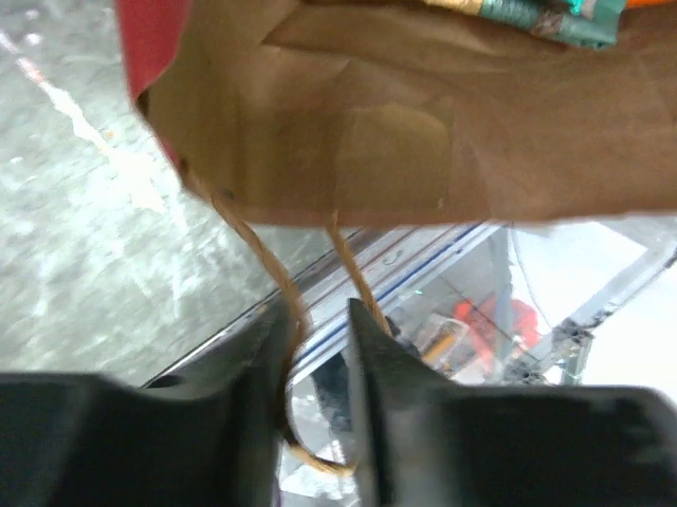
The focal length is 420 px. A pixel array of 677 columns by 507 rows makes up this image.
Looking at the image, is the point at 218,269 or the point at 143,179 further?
the point at 218,269

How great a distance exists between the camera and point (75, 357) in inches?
9.85

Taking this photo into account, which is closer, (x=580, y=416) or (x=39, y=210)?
(x=580, y=416)

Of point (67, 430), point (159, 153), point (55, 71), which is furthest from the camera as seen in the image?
point (159, 153)

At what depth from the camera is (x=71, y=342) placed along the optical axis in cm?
24.3

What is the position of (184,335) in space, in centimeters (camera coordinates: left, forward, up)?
(10.5, 28.4, -5.4)

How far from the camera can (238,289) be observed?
286 mm

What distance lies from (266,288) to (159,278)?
0.075m

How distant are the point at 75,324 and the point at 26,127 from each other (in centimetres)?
11.5

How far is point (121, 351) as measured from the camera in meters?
0.265

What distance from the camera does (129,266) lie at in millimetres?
236

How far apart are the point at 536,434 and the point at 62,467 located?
0.035 m

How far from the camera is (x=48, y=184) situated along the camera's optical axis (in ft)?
0.631

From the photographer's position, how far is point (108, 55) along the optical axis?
0.178 meters

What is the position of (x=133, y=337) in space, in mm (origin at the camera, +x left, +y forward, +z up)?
(130, 264, -52)

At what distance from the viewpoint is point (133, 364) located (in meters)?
0.276

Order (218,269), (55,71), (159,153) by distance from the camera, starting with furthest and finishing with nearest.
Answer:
1. (218,269)
2. (159,153)
3. (55,71)

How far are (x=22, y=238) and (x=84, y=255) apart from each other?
0.028m

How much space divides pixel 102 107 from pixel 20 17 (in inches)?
1.58

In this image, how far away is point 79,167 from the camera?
0.195 meters

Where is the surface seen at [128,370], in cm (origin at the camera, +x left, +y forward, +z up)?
(14.0, 27.6, -7.7)

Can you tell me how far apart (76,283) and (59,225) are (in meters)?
0.037

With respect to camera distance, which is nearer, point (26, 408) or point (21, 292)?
point (26, 408)
